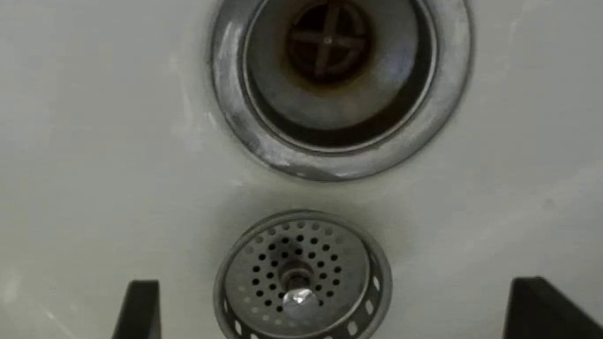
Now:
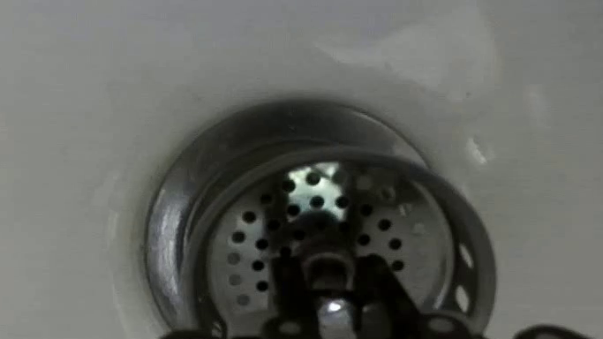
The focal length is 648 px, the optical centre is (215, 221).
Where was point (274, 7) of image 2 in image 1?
out of view
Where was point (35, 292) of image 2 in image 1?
[129, 123]
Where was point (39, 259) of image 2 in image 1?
[128, 94]
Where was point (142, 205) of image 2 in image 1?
[205, 36]
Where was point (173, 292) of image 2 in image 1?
[239, 108]
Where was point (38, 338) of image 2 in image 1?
[136, 161]
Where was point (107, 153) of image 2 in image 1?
out of view
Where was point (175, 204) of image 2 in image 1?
[231, 31]
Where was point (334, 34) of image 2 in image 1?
out of view
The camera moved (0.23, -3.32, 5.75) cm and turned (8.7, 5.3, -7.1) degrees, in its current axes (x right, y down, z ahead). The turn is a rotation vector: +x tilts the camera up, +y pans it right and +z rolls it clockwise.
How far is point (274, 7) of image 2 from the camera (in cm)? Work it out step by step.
In image 1: out of view, so can't triangulate
Depth by eye ≈ 21.3 cm
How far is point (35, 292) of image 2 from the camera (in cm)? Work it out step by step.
In image 1: (129, 123)
Lens distortion: small
With the camera's turn undone = (129, 123) rotated by (-8.7, -5.3, 7.1) degrees = (75, 208)
Disparity in y = 208 − 292 = -84 px
Pixels from centre = 208 − 221 = -13 px
Depth = (focal length × move down − pixels from centre × move ahead) ÷ disparity = (648 × (-3.32) − (-13) × 5.75) ÷ (-84) = (-2151.36 − (-74.75)) ÷ (-84) = -2076.61 ÷ (-84) = 24.7 cm
